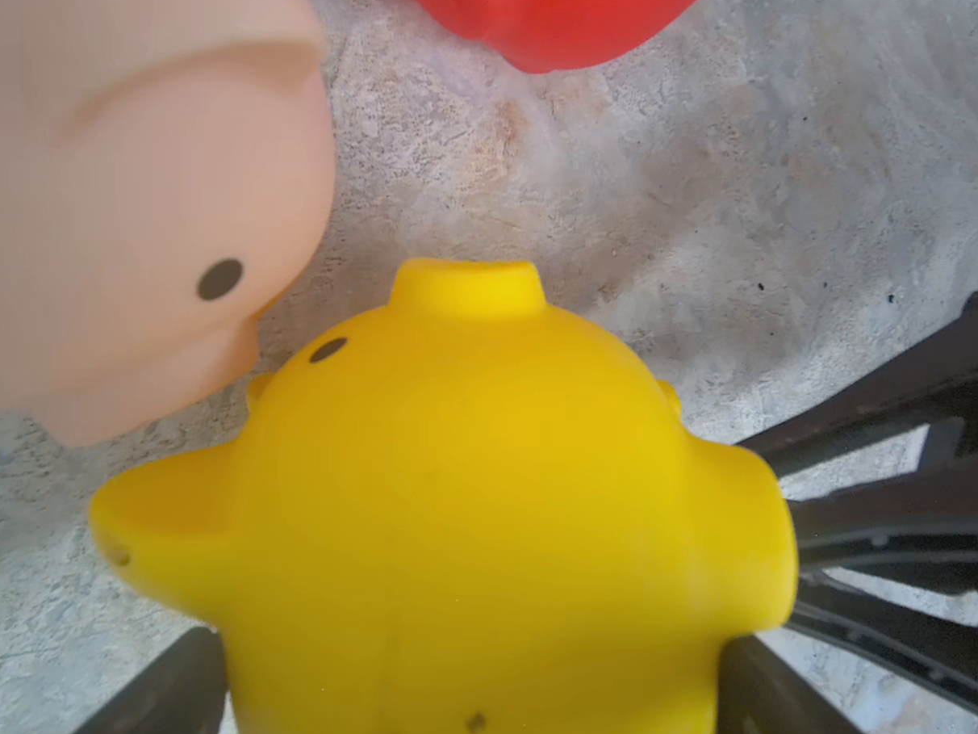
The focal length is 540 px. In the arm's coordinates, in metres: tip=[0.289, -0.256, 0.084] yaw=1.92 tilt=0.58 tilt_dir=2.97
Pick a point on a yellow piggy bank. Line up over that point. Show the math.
Yellow piggy bank: at (533, 665)
Going straight down, the gripper lands at: (465, 642)
Offset right in the image: about 0.003 m
Offset up in the image: about 0.006 m (as if seen from straight overhead; perspective puts the point's pixel below the landing spot)
Image right, in the arm's axes = (cos(yaw), sin(yaw)) = (cos(1.92), sin(1.92)) = (-0.342, 0.940)
Image up, in the arm's axes = (-sin(yaw), cos(yaw)) = (-0.940, -0.342)
Move = offset right * image right + offset up * image up = 0.003 * (-0.342, 0.940) + 0.006 * (-0.940, -0.342) = (-0.007, 0.001) m
New position = tip + move = (0.289, -0.256) + (-0.007, 0.001) = (0.282, -0.255) m
Distance to move = sqrt((-0.007)^2 + 0.001^2) = 0.007 m
Lined up to begin with (within 0.02 m)? 0.007 < 0.02, so yes
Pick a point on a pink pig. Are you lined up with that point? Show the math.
Pink pig: at (22, 127)
Going straight down, the gripper lands at: (465, 642)
Offset right in the image: about -0.059 m
Offset up in the image: about 0.072 m
Image right, in the arm's axes = (cos(yaw), sin(yaw)) = (cos(1.92), sin(1.92)) = (-0.342, 0.940)
Image up, in the arm's axes = (-sin(yaw), cos(yaw)) = (-0.940, -0.342)
Move = offset right * image right + offset up * image up = -0.059 * (-0.342, 0.940) + 0.072 * (-0.940, -0.342) = (-0.048, -0.080) m
New position = tip + move = (0.289, -0.256) + (-0.048, -0.080) = (0.241, -0.336) m
Distance to move = sqrt((-0.048)^2 + (-0.080)^2) = 0.093 m
Lined up (within 0.02 m)? 0.093 >= 0.02, so no
